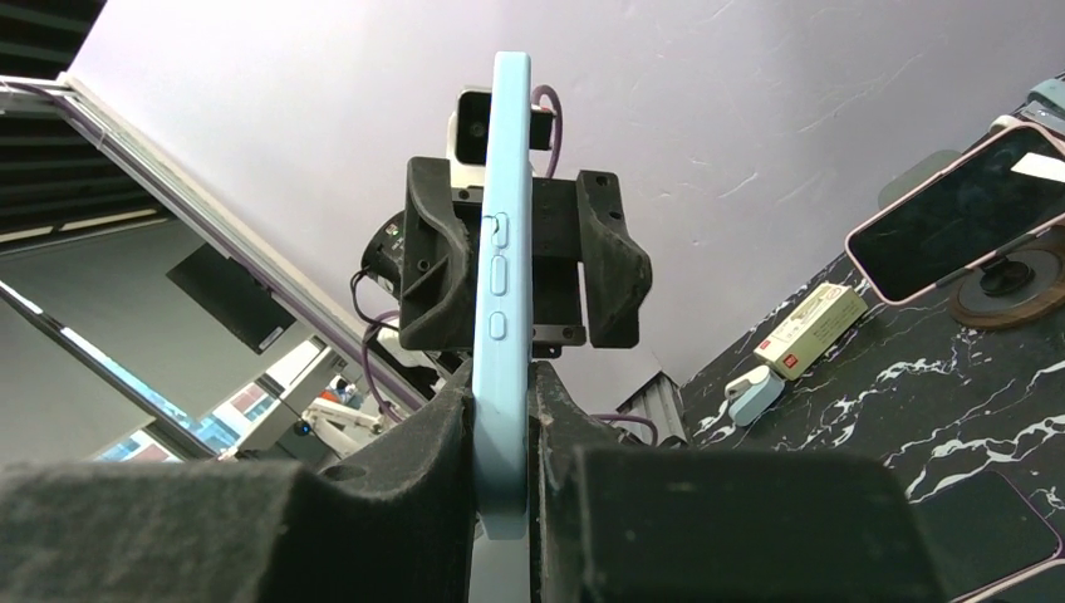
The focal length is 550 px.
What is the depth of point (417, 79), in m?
0.741
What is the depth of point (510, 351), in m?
0.121
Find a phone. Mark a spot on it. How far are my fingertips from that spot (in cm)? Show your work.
Where the fingertips would meet: pixel (504, 371), depth ≈ 14.9 cm
Phone: pixel (985, 206), depth ≈ 40.8 cm
Forward = object depth − fingertip depth = 40.8 − 14.9 = 25.9 cm
Right of the fingertips ≈ 35.0 cm
Down from the fingertips ≈ -9.4 cm
Total distance = √(forward² + right² + down²) = √(25.9² + 35.0² + (-9.4)²) = 44.5 cm
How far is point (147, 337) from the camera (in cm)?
305.2
